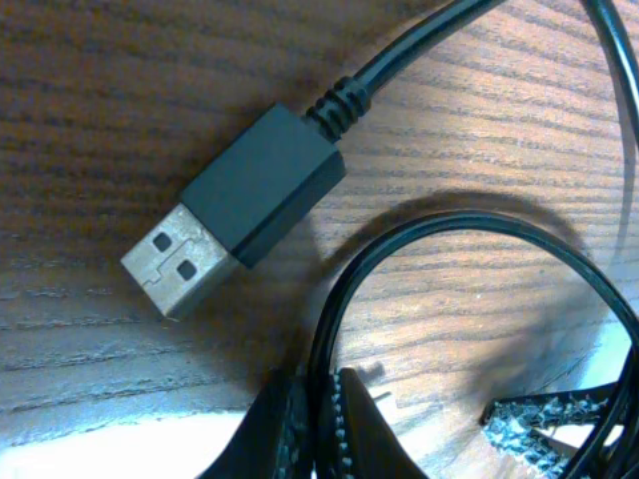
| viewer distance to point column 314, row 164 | 6.2 cm |
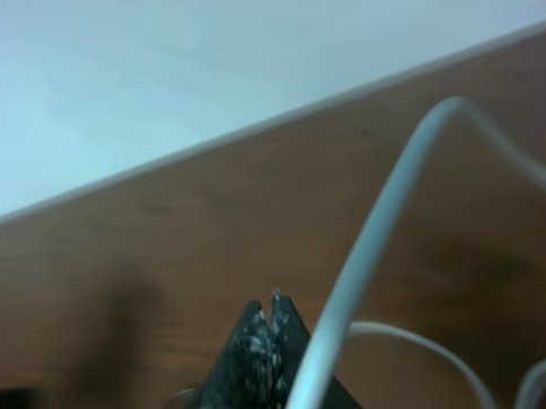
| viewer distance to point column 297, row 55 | 49.7 cm |
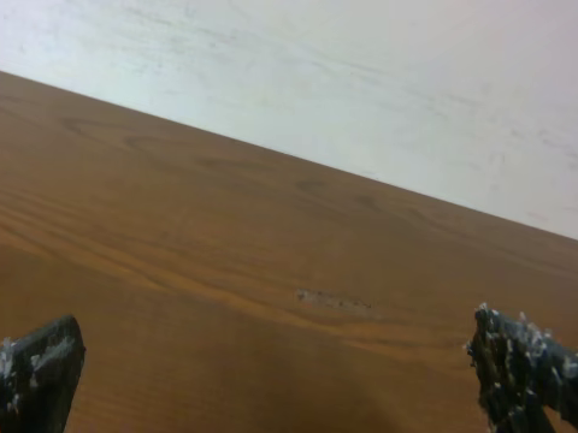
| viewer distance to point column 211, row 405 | 25.0 cm |
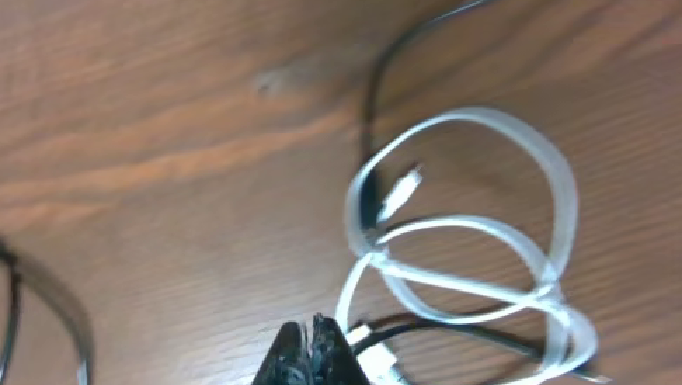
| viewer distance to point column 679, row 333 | 24.3 cm |
